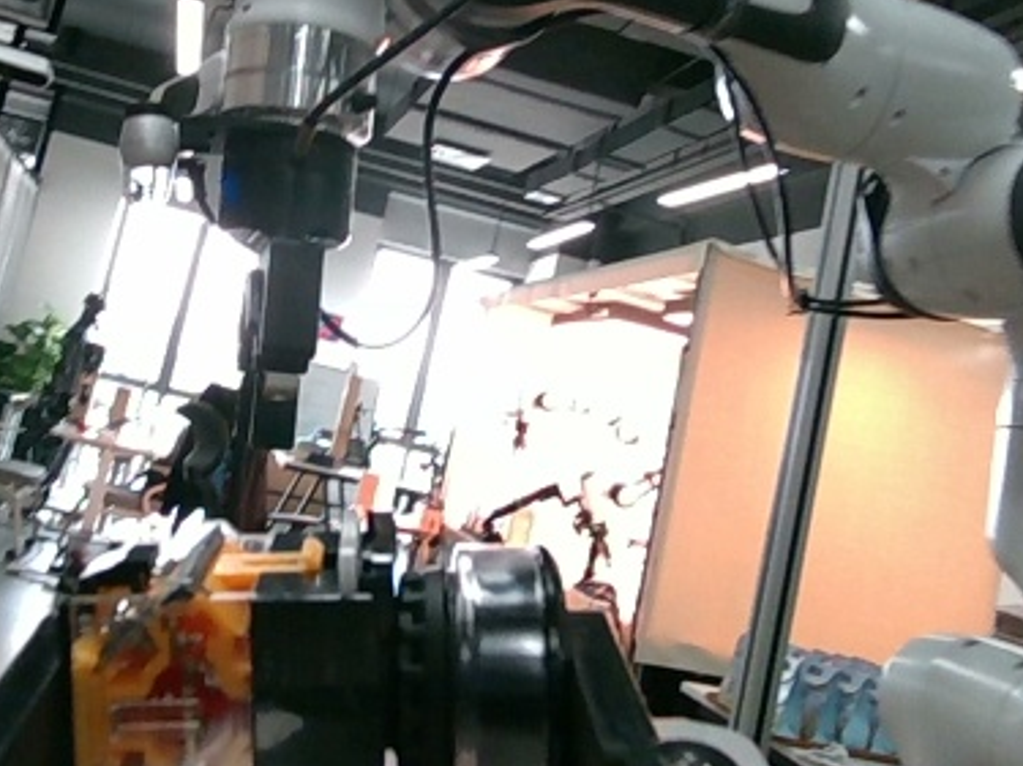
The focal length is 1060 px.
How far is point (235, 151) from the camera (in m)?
0.602
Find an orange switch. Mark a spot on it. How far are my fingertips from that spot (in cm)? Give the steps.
Where the fingertips would meet: at (326, 656), depth ≈ 16.4 cm
Orange switch: at (167, 677), depth ≈ 13.6 cm
Forward = object depth - fingertip depth = 13.6 - 16.4 = -2.8 cm
Right of the fingertips ≈ -1.9 cm
Down from the fingertips ≈ -0.8 cm
Straight-line distance = √(forward² + right² + down²) = √((-2.8)² + (-1.9)² + (-0.8)²) = 3.5 cm
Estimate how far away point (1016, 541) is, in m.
0.662
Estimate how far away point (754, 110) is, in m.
0.641
